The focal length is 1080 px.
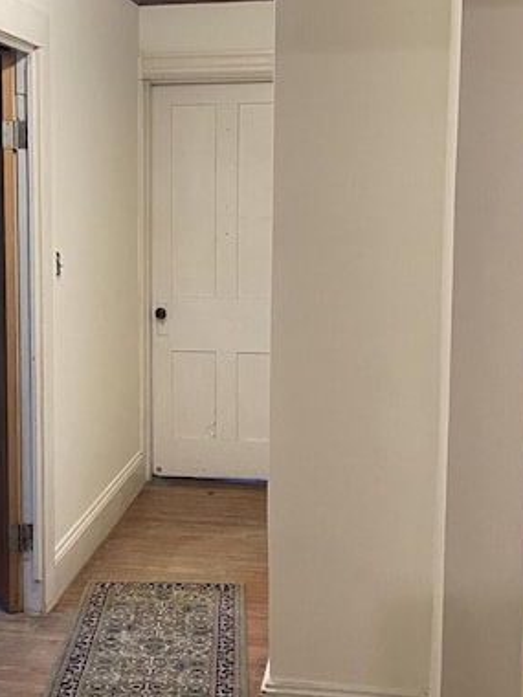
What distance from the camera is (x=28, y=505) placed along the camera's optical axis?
374cm

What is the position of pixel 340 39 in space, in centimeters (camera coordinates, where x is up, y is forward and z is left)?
(76, 268, -19)

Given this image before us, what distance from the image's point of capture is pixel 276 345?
9.19 ft

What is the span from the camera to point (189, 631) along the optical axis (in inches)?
143

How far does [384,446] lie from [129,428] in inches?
98.2

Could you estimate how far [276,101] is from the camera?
8.86 feet

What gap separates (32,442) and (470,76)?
2084 millimetres

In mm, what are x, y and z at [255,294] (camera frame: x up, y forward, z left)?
(266, 5322, 33)

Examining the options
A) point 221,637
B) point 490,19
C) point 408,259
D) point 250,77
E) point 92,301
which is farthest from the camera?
point 250,77

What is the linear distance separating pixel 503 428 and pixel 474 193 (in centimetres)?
51

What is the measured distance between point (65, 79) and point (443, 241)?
6.06 feet

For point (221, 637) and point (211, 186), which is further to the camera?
point (211, 186)

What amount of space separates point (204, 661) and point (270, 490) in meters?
0.86

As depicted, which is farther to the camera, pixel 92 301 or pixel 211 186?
pixel 211 186

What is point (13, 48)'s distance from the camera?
3486 mm

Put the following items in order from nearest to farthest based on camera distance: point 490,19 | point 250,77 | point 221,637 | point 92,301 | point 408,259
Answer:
1. point 490,19
2. point 408,259
3. point 221,637
4. point 92,301
5. point 250,77

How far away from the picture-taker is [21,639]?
3571 millimetres

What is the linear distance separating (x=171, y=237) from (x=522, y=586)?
3.24 metres

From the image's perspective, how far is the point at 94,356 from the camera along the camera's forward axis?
444cm

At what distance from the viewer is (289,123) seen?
271 cm

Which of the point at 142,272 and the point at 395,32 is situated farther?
the point at 142,272

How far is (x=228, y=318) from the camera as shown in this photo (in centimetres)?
535

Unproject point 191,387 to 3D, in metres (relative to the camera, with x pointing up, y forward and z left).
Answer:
(-0.20, 5.43, 0.36)
